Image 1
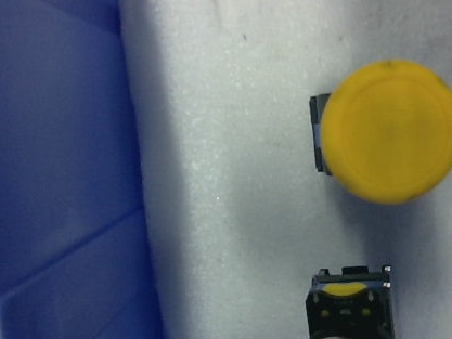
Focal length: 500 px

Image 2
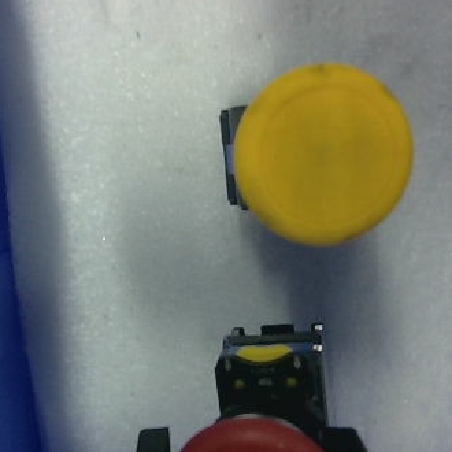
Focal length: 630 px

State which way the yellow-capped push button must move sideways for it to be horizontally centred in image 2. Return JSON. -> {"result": "left"}
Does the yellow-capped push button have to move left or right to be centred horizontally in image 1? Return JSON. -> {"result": "left"}
